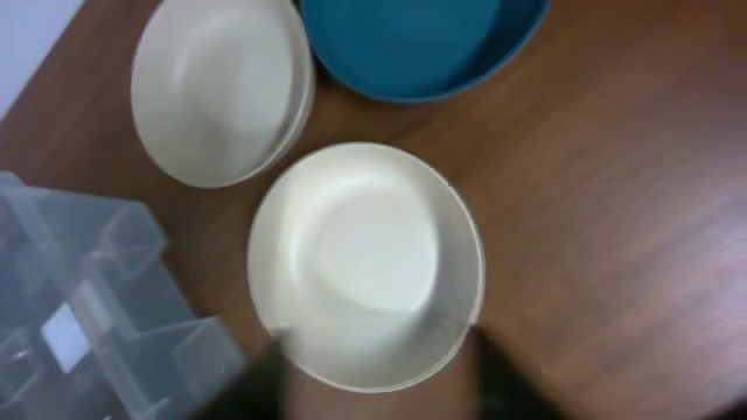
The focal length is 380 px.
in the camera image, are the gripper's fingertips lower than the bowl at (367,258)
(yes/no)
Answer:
yes
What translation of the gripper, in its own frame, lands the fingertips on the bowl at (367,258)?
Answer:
left by 0.4 cm, down by 11.9 cm, forward by 23.3 cm
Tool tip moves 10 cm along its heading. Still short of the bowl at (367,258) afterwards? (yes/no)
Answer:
yes
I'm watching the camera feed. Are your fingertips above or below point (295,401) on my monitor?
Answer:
above
